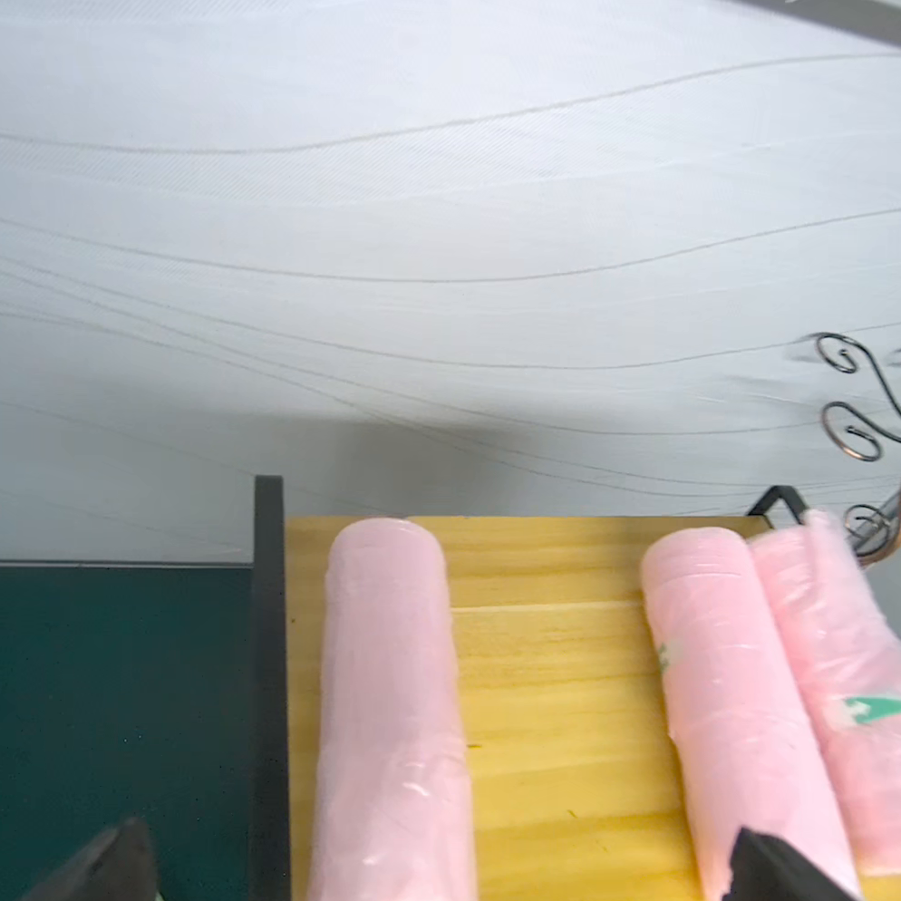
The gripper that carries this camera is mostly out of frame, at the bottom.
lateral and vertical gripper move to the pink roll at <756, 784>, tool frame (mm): right 110 / down 85
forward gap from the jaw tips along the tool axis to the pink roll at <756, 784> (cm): 9.0
